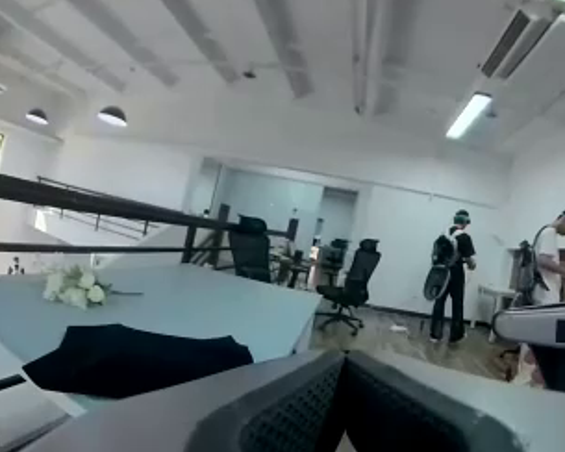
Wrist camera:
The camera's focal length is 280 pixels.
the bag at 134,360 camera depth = 48.2 cm
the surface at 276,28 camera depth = 335.0 cm
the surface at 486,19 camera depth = 188.8 cm
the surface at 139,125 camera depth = 596.8 cm
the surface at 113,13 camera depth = 358.6 cm
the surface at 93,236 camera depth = 594.8 cm
